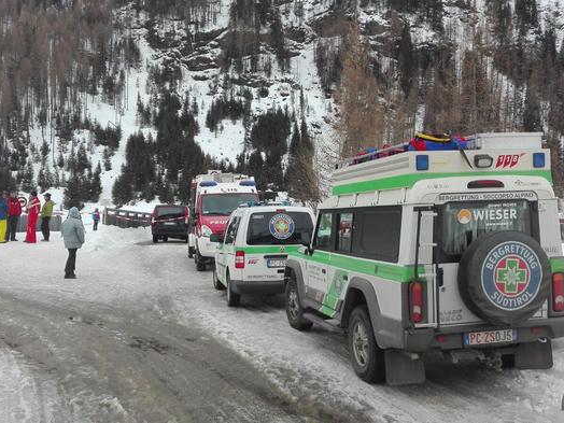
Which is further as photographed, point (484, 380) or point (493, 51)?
point (493, 51)

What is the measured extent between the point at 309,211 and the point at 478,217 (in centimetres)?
524

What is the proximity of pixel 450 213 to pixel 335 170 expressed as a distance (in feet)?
7.68

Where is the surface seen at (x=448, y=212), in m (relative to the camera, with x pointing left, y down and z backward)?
(-1.54, 0.01, -5.04)

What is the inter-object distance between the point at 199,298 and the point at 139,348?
4.01 meters

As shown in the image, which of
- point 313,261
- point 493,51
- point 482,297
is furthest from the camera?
point 493,51

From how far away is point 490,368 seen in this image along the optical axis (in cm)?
607

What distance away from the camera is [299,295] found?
784 cm

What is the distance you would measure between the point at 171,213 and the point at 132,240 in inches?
87.9

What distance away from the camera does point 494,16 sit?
21.2 metres

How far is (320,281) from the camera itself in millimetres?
7168

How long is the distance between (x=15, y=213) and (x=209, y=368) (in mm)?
17149

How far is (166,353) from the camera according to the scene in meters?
6.87

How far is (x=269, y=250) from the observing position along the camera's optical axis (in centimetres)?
984

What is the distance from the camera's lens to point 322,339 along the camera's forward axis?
24.9ft

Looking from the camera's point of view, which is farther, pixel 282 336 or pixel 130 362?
pixel 282 336

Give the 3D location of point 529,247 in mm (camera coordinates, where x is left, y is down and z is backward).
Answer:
(-2198, 316, -4850)

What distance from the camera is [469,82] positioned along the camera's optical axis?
18482mm

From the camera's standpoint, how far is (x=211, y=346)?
725 cm

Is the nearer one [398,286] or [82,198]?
[398,286]

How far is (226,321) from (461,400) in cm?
453

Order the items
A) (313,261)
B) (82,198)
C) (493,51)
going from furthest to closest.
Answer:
1. (82,198)
2. (493,51)
3. (313,261)

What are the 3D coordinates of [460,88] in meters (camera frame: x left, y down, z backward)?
(-6.16, -4.24, -18.86)
